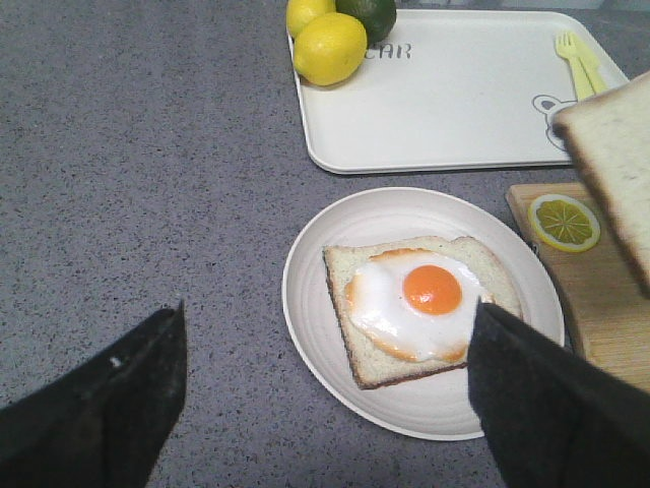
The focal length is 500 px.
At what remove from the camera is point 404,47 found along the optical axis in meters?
0.59

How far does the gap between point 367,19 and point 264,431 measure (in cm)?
42.0

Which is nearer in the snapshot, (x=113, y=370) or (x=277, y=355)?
(x=113, y=370)

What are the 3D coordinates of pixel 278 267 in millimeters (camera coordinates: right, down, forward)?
(-37, 36, 386)

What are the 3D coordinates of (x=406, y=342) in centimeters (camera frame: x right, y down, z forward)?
(5.4, 8.0, 33.2)

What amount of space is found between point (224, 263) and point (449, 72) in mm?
345

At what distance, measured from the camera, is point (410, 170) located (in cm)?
45.7

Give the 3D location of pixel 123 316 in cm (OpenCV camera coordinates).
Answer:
(-14.1, 6.6, 34.8)

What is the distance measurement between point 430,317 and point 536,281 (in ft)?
0.30

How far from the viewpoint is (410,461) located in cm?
30.9

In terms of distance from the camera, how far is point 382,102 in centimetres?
51.9

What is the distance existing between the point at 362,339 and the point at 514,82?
0.38m

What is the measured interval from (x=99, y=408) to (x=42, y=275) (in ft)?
1.10

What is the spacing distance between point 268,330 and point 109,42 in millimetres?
383

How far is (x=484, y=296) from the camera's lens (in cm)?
36.1

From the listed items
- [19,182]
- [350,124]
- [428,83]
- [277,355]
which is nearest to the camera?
[277,355]

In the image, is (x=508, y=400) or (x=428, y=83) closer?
(x=508, y=400)

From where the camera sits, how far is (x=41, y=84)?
49.0 cm

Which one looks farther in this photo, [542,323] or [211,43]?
[211,43]

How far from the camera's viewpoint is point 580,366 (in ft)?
0.27

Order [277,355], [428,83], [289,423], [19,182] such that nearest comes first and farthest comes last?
[289,423] < [277,355] < [19,182] < [428,83]

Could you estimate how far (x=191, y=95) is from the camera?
50.2cm

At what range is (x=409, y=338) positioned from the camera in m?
0.33
